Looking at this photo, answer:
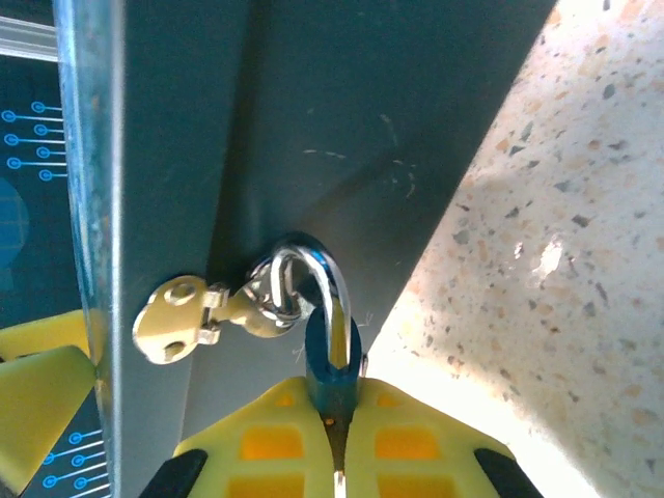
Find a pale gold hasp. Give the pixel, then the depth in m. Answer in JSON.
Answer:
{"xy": [171, 324], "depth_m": 0.075}

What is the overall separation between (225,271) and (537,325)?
0.212 feet

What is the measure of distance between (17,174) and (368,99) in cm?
76.3

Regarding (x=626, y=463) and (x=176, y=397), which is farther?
(x=176, y=397)

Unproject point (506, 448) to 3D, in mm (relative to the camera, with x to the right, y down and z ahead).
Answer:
(27, 31, 63)

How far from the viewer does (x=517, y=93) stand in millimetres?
84

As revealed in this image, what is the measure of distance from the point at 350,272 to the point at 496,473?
52mm

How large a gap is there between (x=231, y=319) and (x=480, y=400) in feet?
0.205

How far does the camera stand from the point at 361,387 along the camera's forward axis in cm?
8.6

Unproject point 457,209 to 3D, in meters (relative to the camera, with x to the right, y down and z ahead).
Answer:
(0.030, -0.011, 0.099)

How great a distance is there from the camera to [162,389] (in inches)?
3.64

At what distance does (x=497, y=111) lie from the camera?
8.3 cm

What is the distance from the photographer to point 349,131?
6.8 cm

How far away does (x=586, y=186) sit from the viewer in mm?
74

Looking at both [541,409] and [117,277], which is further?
[541,409]

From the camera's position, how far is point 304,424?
0.234 feet

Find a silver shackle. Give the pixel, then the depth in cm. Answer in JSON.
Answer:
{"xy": [332, 358], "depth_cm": 7.4}

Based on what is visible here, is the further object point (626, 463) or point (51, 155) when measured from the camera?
point (51, 155)

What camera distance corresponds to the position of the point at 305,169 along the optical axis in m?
0.069
